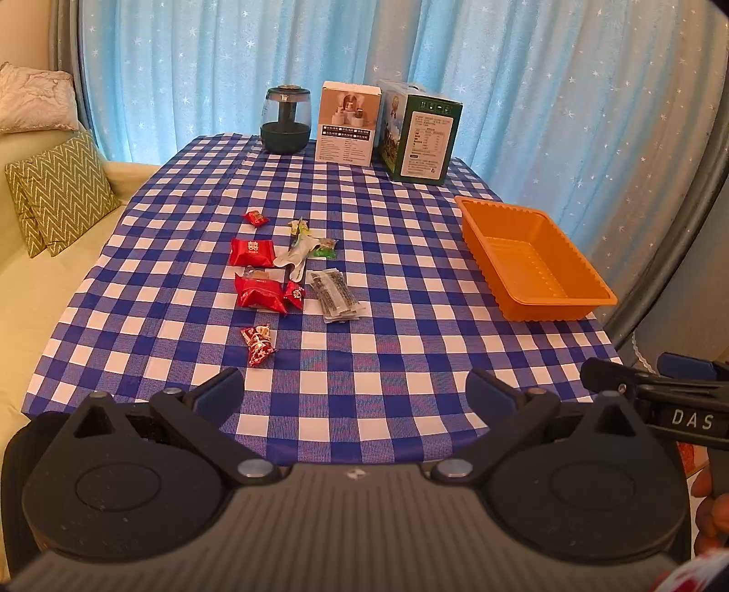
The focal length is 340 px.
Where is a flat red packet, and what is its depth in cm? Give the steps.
Position in the image: (252, 253)
Edge pixels: (230, 252), (275, 254)
Size in the image = √((275 − 230)² + (254 − 252)²) = 45 px
Real size ≈ 6.3 cm
Depth = focal length × real size ÷ size in the image = 340 × 6.3 ÷ 45 = 47.6 cm
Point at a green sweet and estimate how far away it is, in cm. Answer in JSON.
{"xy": [325, 249], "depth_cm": 49.5}
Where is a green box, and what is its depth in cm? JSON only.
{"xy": [419, 132], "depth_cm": 66.1}
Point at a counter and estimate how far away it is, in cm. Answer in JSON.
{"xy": [410, 254], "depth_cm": 53.2}
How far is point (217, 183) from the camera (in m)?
0.625
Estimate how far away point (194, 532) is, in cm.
4.0
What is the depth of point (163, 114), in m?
1.047
